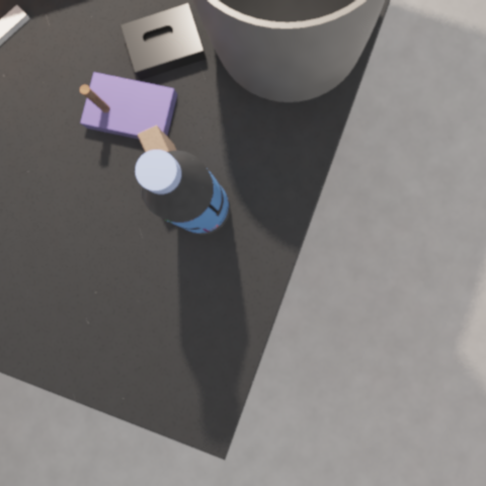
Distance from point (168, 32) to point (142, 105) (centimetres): 9
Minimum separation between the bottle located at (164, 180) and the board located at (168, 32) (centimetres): 13
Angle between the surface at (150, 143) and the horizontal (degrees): 0
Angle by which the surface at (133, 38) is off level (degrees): 0
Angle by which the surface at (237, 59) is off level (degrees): 87
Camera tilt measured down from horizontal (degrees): 82
